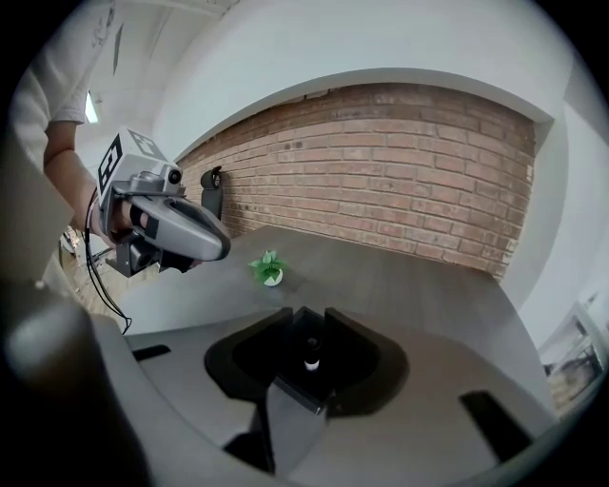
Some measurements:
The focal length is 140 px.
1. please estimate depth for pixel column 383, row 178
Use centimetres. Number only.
50.2
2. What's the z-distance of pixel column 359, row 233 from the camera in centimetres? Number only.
63.3
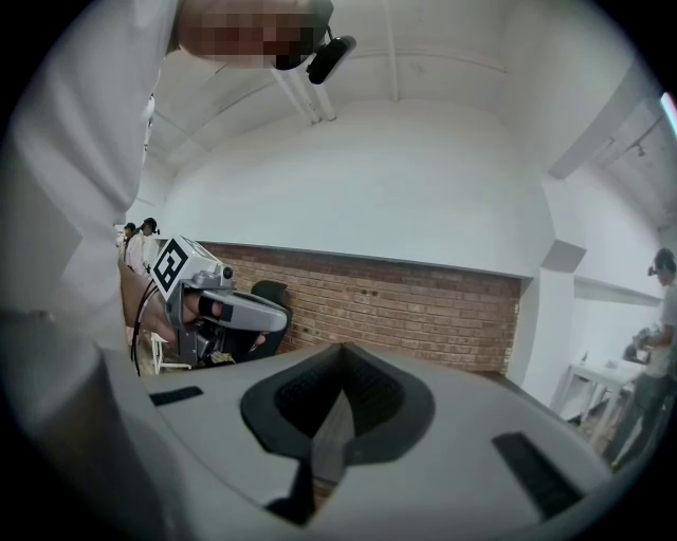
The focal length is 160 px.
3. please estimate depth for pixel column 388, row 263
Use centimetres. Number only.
106.7
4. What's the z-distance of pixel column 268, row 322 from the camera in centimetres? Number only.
17.9
